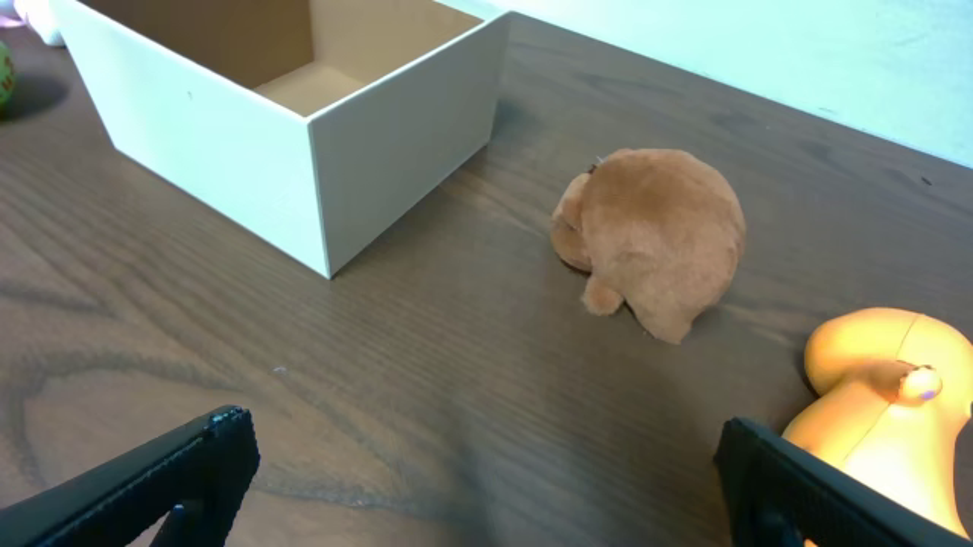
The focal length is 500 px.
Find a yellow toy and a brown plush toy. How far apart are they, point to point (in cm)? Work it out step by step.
Yellow toy: pixel (897, 433), depth ≈ 19.2 cm
Brown plush toy: pixel (649, 228), depth ≈ 24.7 cm
Offset in the image plane ≈ 11.7 cm
Depth offset = 24.7 − 19.2 = 5.5 cm
Total distance = √(offset in the image plane² + depth offset²) = √(11.7² + 5.5²) = 12.9 cm
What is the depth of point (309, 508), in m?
0.20
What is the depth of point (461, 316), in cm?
27.5
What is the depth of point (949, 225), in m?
0.41
